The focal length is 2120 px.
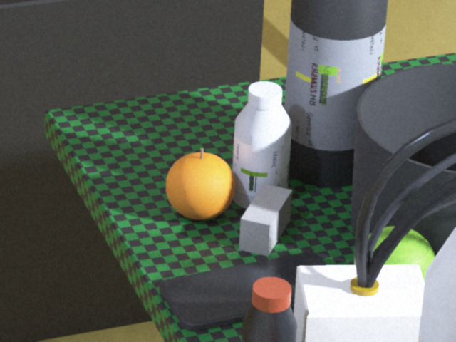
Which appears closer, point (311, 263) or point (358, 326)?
point (358, 326)

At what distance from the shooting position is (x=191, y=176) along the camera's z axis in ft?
6.213

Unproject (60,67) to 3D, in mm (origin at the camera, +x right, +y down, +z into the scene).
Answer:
(-239, -149, 3039)

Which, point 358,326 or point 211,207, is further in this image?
point 211,207

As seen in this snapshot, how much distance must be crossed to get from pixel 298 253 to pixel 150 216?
14.3 cm

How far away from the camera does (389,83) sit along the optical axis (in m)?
1.939

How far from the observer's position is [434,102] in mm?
1976

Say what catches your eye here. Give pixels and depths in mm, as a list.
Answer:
- block (265, 219): 1872 mm

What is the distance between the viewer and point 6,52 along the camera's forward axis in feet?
9.827

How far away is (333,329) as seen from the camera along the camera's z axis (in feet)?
5.520

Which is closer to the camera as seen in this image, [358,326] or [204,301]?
[358,326]

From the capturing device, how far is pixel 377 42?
192.7 centimetres

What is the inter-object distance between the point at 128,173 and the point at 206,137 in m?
0.103

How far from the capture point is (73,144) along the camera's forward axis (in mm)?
2034

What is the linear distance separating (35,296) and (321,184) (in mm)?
1311

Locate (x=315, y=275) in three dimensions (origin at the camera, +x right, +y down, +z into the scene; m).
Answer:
(0.071, 0.085, 1.722)

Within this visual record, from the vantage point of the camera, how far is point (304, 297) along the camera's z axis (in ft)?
5.565

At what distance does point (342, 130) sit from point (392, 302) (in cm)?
29.8
